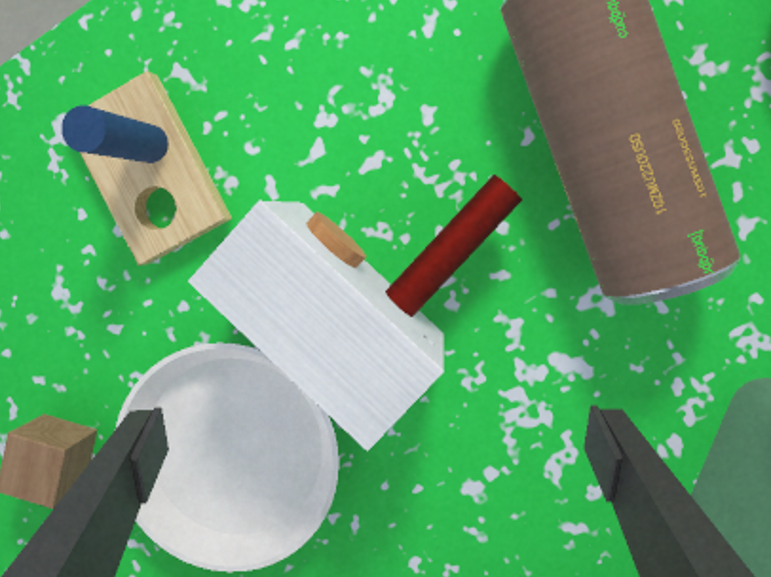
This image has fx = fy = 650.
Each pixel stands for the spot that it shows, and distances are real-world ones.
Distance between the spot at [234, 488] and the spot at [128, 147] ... 16.8 centimeters
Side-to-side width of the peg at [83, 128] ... 1.8 centimeters
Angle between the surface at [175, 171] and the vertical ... 90 deg
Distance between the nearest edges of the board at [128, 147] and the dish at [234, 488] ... 4.4 centimeters
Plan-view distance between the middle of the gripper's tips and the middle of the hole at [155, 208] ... 12.8 centimeters
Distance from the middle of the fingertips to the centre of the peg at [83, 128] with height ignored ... 14.4 centimeters
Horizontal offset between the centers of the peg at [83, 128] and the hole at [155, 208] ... 3.0 centimeters
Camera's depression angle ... 81 deg
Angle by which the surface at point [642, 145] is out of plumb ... 89 deg
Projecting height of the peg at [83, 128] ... 5.6 centimeters
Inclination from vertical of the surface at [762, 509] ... 0 deg
